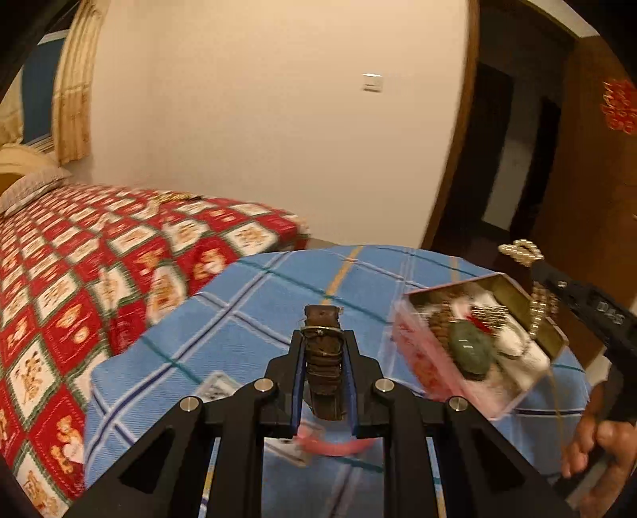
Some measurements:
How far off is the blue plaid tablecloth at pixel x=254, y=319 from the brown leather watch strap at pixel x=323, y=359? 5.3 in
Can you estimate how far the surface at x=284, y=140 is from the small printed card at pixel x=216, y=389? 52.4 in
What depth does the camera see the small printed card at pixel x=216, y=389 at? 6.5 in
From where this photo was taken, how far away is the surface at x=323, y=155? 47.3 in
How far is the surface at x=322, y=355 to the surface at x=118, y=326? 9.0 in
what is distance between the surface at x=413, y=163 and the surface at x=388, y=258 39.4 in
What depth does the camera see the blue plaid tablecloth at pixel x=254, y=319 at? 9.1 in
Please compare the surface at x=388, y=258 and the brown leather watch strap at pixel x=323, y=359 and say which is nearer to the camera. The brown leather watch strap at pixel x=323, y=359
